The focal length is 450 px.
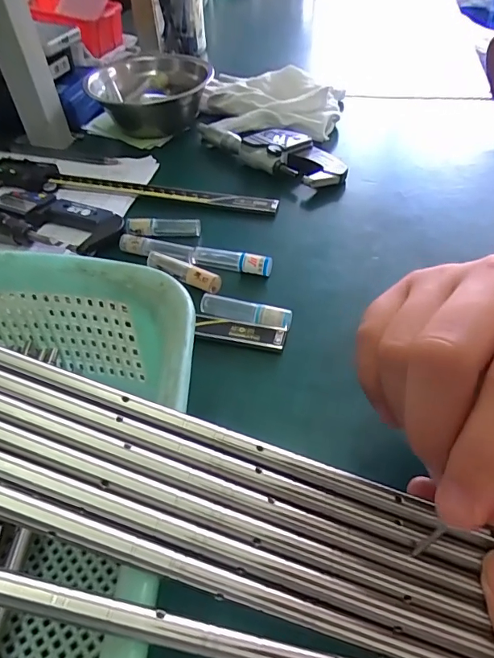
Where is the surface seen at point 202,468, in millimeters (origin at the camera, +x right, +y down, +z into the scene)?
(-14, 45, 146)

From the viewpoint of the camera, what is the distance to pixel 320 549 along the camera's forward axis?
0.139 m

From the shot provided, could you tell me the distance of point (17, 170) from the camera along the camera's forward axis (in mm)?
402

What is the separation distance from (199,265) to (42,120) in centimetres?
23.4

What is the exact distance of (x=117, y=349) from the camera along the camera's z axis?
0.791 feet

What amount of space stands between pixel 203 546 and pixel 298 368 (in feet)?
0.519

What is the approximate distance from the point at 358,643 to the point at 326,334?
0.599 feet

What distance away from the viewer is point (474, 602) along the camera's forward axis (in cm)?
14.1

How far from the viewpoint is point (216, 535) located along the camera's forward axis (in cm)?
13.4

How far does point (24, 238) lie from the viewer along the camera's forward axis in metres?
0.343

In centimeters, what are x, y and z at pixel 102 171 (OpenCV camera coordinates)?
(-13.5, -14.7, 42.4)

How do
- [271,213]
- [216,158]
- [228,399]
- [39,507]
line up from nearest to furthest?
[39,507] → [228,399] → [271,213] → [216,158]

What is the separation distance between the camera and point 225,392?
27.4 centimetres

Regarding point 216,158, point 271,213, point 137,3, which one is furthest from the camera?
point 137,3

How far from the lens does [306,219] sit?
0.362m

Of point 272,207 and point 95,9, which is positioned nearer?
point 272,207

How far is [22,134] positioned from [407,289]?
0.434m

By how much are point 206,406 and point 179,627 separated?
158 mm

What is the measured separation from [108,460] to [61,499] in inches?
0.66

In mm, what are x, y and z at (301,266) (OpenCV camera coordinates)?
(39, -45, 328)

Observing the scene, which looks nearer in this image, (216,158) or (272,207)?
(272,207)

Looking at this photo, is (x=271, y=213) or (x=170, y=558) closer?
(x=170, y=558)

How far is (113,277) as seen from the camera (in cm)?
21.4
